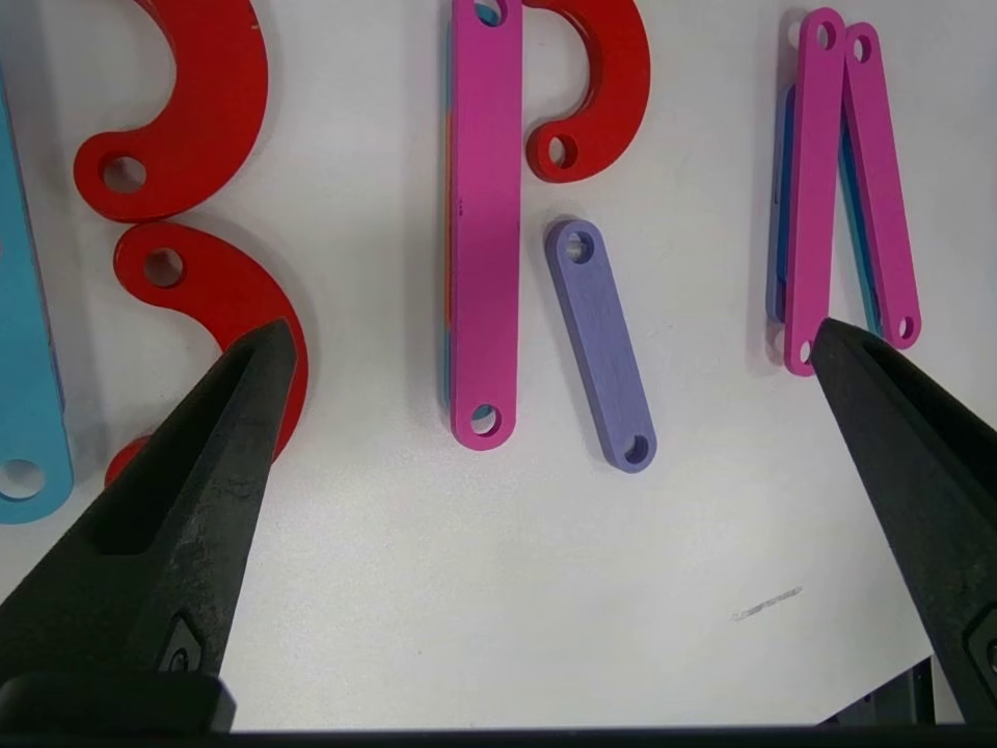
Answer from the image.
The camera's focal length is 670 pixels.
Poking the long pink bar at pixel column 866, row 81 so it drifts away from the purple plastic bar at pixel column 580, row 268: left or right side, as the camera sees it?
left
Suppose the purple plastic bar at pixel column 580, row 268 is pushed on its right side, camera view. Does it slide toward the long pink bar at pixel column 866, row 81?
no
